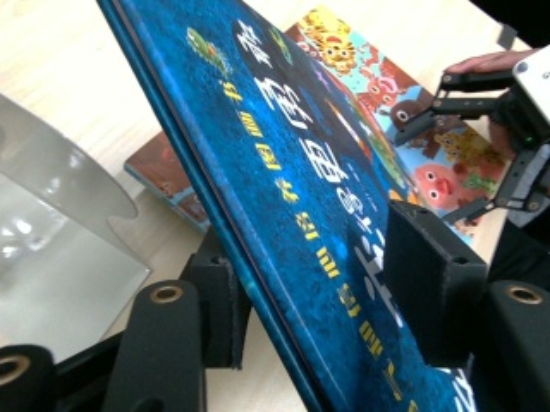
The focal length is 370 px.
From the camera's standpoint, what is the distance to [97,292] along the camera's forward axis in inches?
10.59

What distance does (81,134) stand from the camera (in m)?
0.307

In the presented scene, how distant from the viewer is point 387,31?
0.442 metres

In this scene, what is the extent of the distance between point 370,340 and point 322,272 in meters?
0.022

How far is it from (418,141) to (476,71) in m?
0.077

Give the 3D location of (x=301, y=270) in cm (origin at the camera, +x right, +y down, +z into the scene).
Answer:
(0.7, 1.6, 9.5)

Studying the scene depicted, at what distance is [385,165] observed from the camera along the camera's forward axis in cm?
26.0

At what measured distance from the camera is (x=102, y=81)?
1.075ft

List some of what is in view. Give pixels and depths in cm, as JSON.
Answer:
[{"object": "stand", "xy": [28, 224], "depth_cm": 27.3}, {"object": "book", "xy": [303, 172], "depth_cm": 13.1}]

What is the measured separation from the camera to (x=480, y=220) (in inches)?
14.89

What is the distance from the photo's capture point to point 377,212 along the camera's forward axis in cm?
17.9

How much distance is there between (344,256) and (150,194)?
226mm

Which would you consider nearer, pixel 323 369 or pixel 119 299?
pixel 323 369

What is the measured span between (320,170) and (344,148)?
0.171 ft

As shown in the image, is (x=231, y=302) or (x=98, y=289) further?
(x=98, y=289)

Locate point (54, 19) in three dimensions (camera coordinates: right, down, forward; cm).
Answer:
(-19.6, -16.6, 33.6)

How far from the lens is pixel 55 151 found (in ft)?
0.494

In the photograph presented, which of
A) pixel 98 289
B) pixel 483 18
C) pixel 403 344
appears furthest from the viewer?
pixel 483 18
